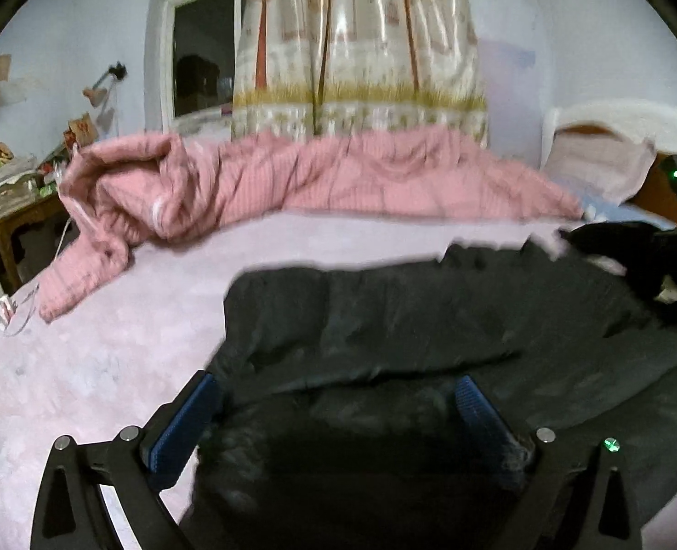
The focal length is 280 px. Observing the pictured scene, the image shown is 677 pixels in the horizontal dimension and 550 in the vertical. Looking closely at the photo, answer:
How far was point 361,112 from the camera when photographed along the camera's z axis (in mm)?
1066

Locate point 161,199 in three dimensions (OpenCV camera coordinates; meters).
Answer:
(-0.291, -0.130, 0.390)

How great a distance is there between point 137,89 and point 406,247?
169.6cm

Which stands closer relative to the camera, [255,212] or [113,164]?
[113,164]

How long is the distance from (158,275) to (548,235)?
29.47 inches

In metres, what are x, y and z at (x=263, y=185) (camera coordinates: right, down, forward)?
(-0.165, -0.199, 0.588)

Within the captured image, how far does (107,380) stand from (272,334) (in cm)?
18.9

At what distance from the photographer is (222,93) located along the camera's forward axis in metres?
1.22

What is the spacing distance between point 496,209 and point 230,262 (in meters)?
0.55

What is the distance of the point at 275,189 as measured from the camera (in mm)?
610

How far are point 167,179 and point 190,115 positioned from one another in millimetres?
1195

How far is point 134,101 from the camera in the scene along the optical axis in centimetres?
104.9

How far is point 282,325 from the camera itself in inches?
6.41

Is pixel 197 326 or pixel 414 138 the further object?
pixel 414 138

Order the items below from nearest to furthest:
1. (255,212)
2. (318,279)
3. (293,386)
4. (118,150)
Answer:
1. (293,386)
2. (318,279)
3. (118,150)
4. (255,212)

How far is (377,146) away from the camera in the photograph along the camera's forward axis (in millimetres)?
719

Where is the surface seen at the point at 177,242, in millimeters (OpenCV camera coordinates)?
(-318, -69, 492)

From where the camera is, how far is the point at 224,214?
1.808 feet

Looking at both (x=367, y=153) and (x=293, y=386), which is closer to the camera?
(x=293, y=386)

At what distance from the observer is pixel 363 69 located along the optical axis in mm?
960

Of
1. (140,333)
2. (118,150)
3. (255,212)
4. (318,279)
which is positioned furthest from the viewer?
(255,212)

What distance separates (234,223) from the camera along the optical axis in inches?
22.40

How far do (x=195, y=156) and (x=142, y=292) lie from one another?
0.35 metres
